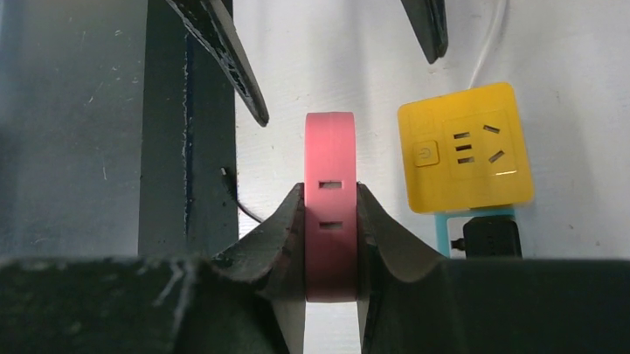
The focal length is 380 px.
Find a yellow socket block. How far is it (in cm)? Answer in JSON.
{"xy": [465, 159], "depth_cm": 17.6}
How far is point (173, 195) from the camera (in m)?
0.372
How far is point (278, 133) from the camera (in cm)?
33.1
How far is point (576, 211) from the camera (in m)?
0.230
